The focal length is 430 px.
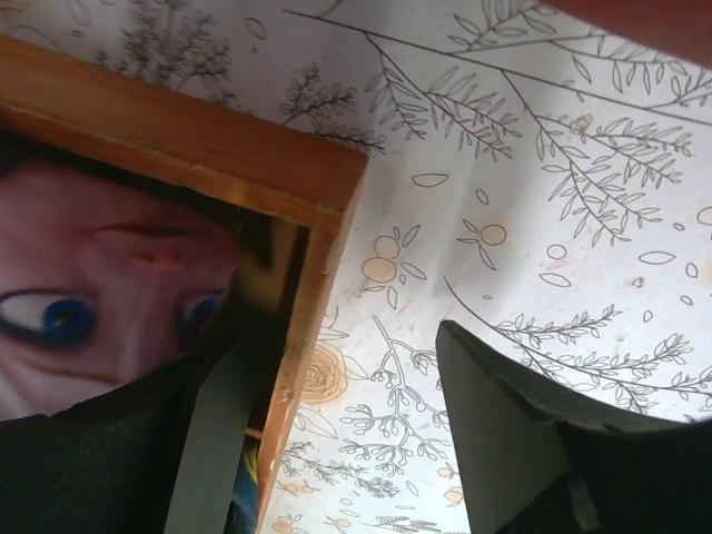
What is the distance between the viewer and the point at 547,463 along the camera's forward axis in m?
0.066

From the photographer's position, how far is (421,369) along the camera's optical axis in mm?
184

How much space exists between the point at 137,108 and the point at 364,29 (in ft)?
0.218

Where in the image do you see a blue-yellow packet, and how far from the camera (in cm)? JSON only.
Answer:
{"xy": [243, 490], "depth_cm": 14.3}

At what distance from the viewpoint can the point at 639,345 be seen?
6.31 inches

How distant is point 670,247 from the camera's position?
0.139 metres

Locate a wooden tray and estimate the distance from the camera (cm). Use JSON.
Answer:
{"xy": [324, 189], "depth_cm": 10.8}

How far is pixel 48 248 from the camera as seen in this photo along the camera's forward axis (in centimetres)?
9.0

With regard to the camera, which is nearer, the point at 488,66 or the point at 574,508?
the point at 574,508

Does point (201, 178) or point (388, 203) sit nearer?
point (201, 178)

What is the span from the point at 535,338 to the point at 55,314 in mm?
154

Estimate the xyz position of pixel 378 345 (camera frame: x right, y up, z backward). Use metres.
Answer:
(0.008, -0.030, -0.180)

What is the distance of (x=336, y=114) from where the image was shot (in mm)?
135

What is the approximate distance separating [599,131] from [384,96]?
0.064 metres

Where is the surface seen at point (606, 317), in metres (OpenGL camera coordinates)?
(0.091, -0.016, -0.157)

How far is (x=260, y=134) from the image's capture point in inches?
5.00

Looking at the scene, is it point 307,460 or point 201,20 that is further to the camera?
point 307,460

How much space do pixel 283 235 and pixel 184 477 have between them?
0.191 feet

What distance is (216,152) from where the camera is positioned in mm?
106
